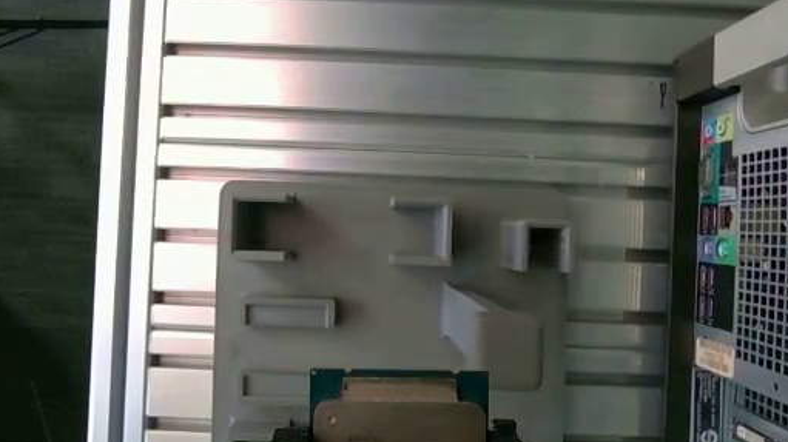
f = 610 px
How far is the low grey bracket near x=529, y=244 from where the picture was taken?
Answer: Its depth is about 37.3 cm.
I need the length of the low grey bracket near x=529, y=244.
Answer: I make the low grey bracket near x=529, y=244 about 4.3 cm.
